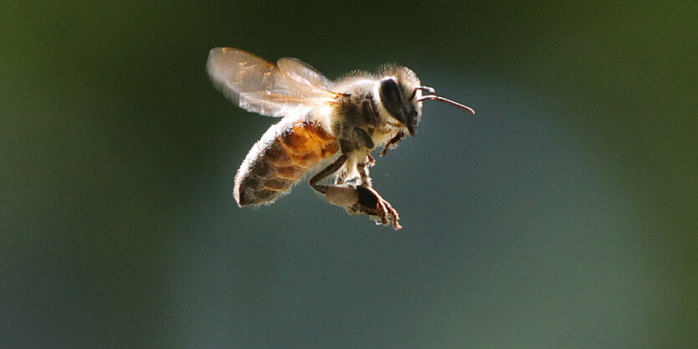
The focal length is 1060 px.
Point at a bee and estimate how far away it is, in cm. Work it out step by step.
Pixel: (319, 128)
Endpoints: (209, 75), (472, 110)
Span in the image = √((472 - 209)² + (110 - 75)²) = 265 px
Actual span ≈ 1.6 cm
Depth = focal length · actual span / span in the image = 1060 · 1.6 / 265 = 6.4 cm
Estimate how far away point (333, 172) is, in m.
0.06
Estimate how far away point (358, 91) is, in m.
0.06
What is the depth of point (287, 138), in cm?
6.4
